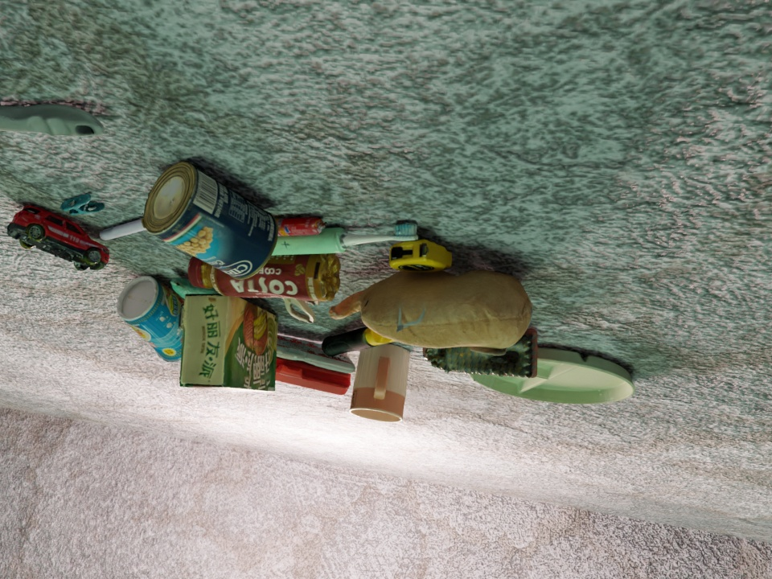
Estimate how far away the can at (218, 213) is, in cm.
70.5
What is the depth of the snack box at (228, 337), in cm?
97.9
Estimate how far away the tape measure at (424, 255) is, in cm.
74.0
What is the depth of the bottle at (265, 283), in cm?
83.9
